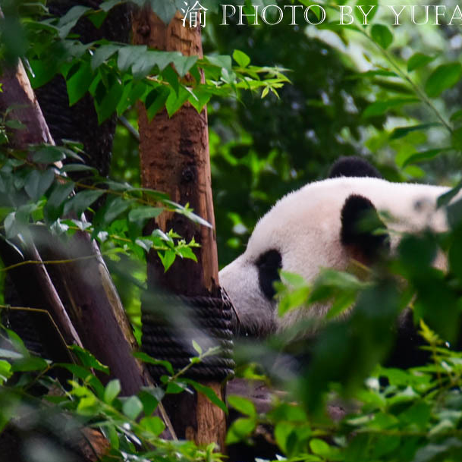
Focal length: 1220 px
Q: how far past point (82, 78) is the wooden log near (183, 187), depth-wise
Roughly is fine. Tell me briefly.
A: The wooden log near (183, 187) sits 0.3 m further back.
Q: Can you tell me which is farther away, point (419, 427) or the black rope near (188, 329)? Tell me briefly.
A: Probably the black rope near (188, 329).
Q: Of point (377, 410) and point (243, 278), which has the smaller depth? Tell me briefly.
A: Point (377, 410) is closer.
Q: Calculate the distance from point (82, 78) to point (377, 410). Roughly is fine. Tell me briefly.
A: About 0.7 m.
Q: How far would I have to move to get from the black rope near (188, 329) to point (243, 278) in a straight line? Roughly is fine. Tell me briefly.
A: Around 0.7 m.
